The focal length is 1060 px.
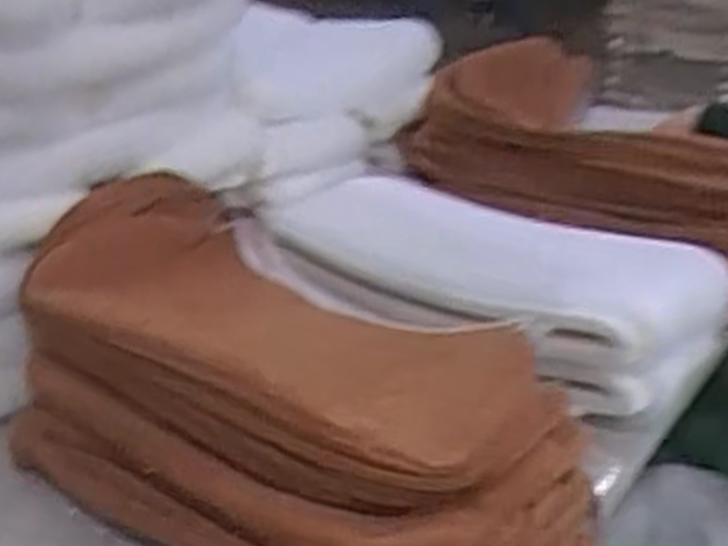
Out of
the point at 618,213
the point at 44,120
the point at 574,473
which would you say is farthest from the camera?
the point at 618,213

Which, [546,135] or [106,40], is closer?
[106,40]

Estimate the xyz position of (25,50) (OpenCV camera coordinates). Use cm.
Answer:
(-29.8, -19.5, 91.3)

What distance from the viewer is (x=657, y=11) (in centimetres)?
250.9

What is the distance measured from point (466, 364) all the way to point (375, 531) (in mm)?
173

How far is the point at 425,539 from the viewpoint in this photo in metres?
0.72

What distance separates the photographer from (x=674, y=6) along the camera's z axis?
8.228 ft

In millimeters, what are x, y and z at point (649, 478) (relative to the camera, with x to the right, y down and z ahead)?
(381, 275, 1453)

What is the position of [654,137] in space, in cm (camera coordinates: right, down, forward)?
(32.3, -15.2, 120.6)

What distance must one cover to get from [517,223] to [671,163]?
18.1 cm

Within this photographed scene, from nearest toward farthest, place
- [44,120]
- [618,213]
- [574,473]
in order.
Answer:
[574,473]
[44,120]
[618,213]

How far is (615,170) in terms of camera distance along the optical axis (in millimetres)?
1221

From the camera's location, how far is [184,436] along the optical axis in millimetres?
799

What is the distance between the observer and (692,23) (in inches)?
99.07

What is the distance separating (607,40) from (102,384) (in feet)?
7.36

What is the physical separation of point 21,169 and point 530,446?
53.4 centimetres

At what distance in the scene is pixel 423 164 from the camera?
1.38m

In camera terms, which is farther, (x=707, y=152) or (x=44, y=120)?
(x=707, y=152)

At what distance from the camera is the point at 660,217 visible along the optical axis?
116.2 centimetres

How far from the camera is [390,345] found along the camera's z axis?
94.2cm

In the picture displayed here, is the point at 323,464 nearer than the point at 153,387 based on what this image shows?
Yes

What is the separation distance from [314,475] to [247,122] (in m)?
0.54

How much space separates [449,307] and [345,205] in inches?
9.43
